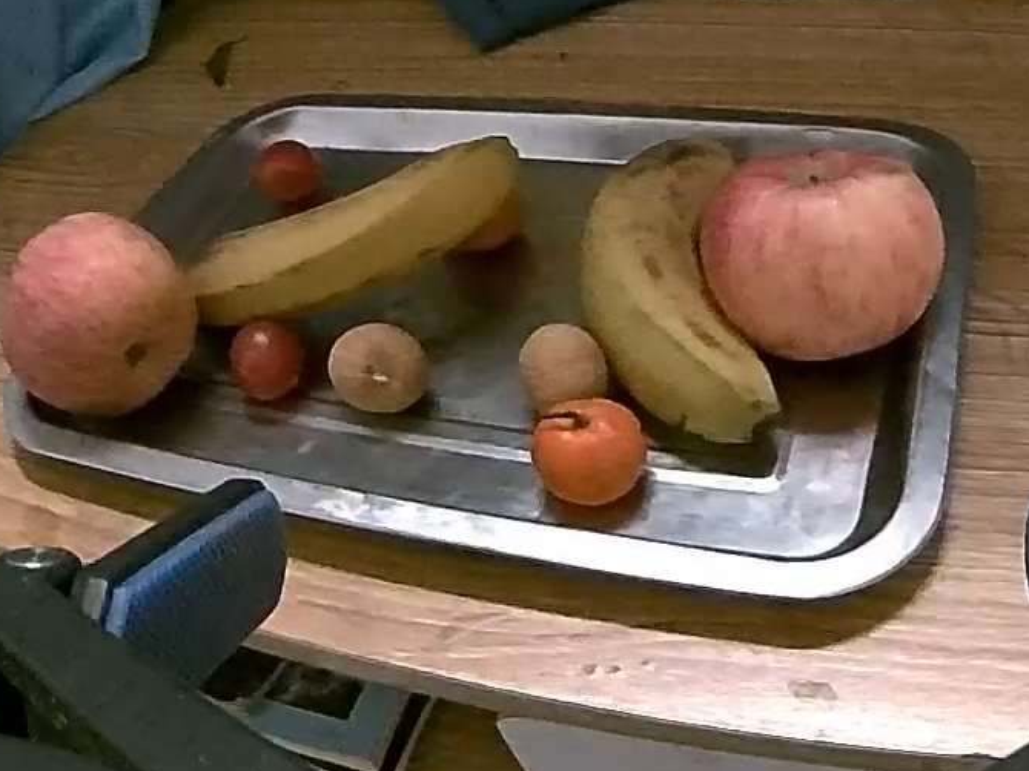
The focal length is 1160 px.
<question>If the red apple at (825, 248) were pushed straight toward the pomegranate at (100, 311), which way would it move from the camera's view, left or right?</question>
<answer>left</answer>
<question>After a horizontal flip of the image, would the pomegranate at (100, 311) sit on the left side of the red apple at (825, 248)?</question>
<answer>no</answer>
